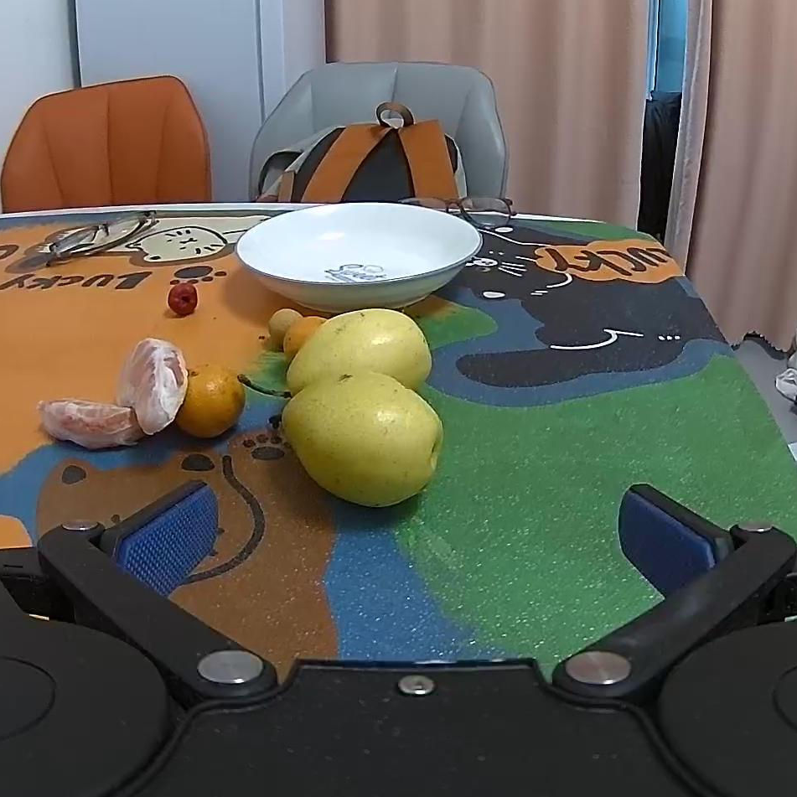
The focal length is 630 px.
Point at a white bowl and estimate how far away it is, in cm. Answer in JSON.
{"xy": [335, 258], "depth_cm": 55.5}
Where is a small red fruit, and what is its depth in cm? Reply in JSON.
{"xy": [181, 300], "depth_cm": 46.5}
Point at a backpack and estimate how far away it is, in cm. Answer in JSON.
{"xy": [377, 160], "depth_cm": 98.6}
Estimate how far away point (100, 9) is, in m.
1.178
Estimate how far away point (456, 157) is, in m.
0.986
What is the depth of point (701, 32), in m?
1.433
